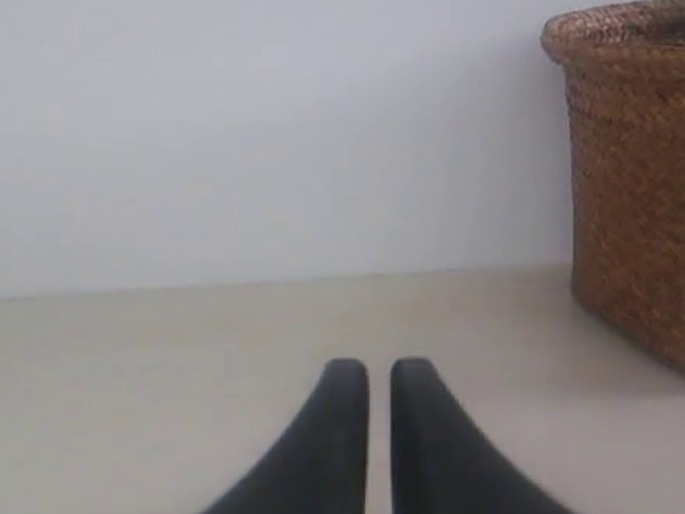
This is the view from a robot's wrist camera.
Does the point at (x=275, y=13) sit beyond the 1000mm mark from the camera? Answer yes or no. no
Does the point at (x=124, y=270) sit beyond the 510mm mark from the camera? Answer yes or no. yes
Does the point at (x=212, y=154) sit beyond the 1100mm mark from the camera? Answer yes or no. no
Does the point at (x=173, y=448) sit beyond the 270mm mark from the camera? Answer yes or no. yes
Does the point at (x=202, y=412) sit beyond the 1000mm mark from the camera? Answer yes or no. no
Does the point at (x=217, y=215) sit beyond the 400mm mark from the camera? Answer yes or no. yes
